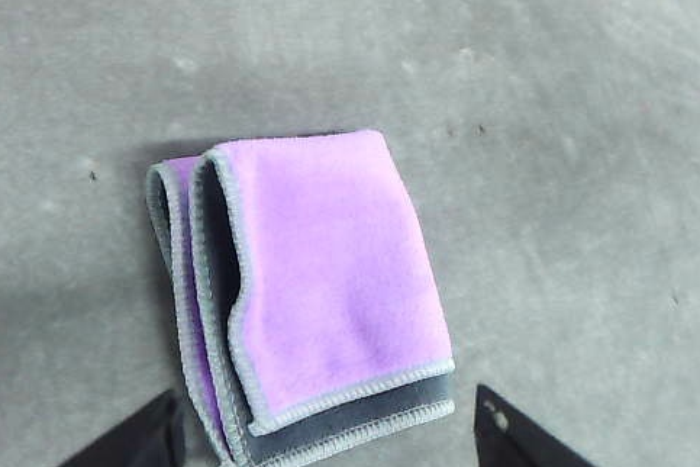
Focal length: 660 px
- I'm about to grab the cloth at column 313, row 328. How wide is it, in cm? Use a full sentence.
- The real width of the cloth at column 313, row 328 is roughly 11 cm.
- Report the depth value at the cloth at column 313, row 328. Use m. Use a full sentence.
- In camera coordinates, the cloth at column 313, row 328 has a depth of 0.26 m.
